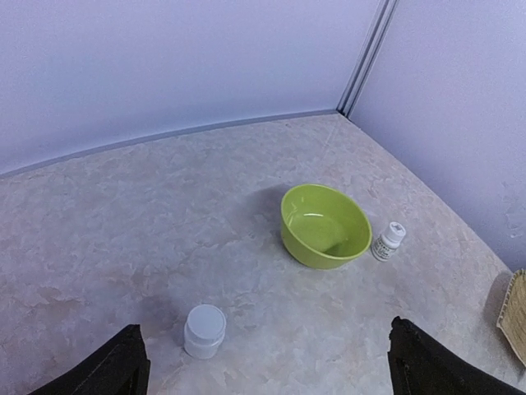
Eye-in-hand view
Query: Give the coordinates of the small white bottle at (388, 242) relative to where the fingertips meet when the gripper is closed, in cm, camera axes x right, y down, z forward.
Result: [15.9, 0.6, 25.4]
